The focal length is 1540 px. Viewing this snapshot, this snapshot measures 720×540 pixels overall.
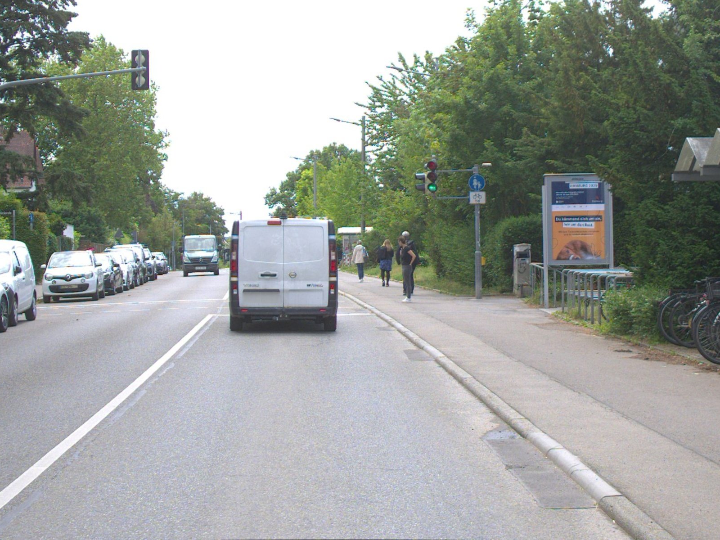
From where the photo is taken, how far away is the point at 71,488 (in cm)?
953

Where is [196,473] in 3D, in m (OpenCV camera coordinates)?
(-1.08, 1.34, 10.18)

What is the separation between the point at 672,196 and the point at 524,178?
1927 centimetres

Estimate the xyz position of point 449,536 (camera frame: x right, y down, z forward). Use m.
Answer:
(0.47, 1.38, 8.06)

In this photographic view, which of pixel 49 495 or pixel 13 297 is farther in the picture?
pixel 13 297

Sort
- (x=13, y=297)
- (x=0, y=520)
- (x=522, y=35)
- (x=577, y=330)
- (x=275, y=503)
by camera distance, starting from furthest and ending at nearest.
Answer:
(x=522, y=35), (x=13, y=297), (x=577, y=330), (x=275, y=503), (x=0, y=520)

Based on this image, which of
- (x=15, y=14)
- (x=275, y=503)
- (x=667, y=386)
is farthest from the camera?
(x=15, y=14)

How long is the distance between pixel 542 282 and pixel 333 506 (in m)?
32.0

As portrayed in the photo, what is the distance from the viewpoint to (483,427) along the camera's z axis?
12.8 meters

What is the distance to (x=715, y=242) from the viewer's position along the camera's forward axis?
21900mm

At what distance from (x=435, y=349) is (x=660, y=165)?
4672 millimetres

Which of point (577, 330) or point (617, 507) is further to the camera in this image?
point (577, 330)

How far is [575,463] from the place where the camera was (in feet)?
34.0

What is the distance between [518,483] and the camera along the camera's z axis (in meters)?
9.86

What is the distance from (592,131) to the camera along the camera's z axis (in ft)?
115

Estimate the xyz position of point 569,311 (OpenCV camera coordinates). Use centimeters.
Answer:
(416, 82, 3078)

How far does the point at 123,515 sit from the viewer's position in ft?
28.4

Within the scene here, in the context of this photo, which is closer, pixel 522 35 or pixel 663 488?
pixel 663 488

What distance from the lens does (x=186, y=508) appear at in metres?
8.82

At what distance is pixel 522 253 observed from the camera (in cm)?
4243

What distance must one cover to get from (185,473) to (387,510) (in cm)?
185

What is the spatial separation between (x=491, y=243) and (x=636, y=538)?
125 feet

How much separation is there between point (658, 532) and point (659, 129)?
1598 centimetres
